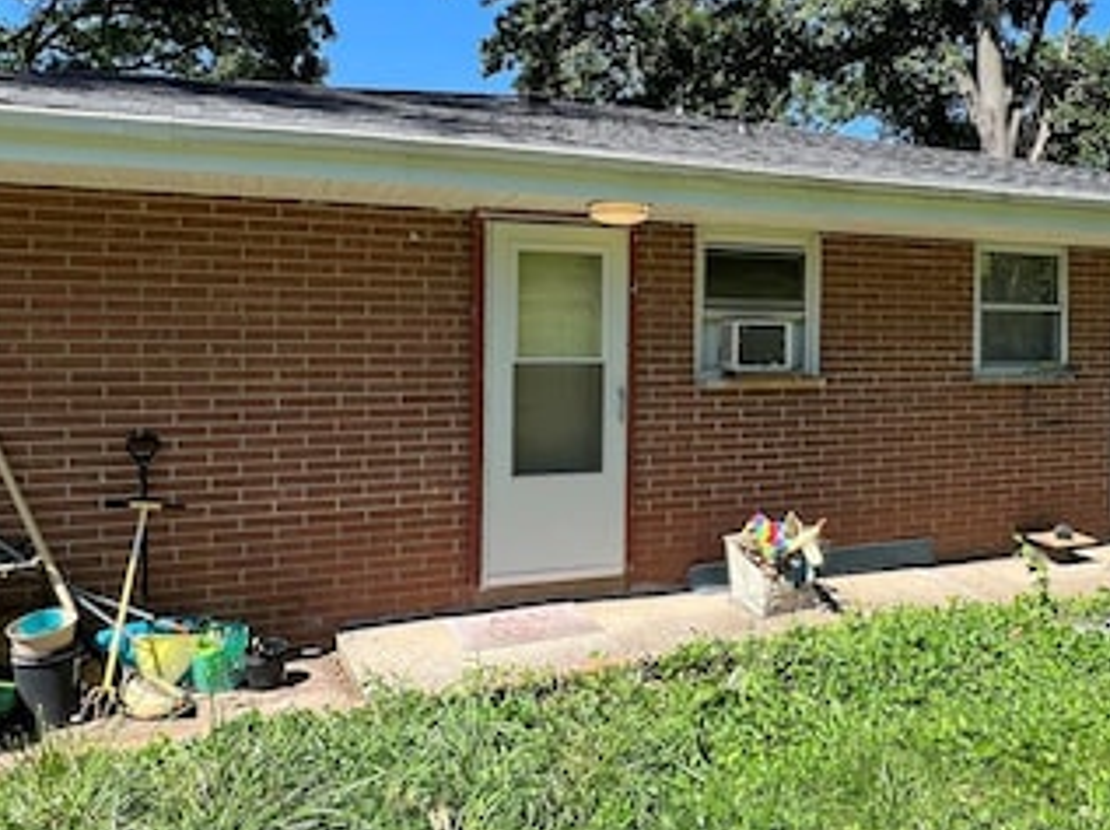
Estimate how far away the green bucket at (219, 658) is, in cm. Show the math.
Opposite edges: (218, 621), (218, 694)
Physical span ≈ 33.7 cm
Apparent span = 694 - 621 = 73 px
Focal length ≈ 980 px
Depth = focal length · physical span / apparent span = 980 · 33.7 / 73 = 452.4 cm
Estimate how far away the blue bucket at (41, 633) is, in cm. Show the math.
Opposite edges: (6, 639), (78, 621)
Physical span ≈ 31.3 cm
Apparent span = √((78 - 6)² + (639 - 621)²) = 74 px
Depth = focal length · physical span / apparent span = 980 · 31.3 / 74 = 414.5 cm
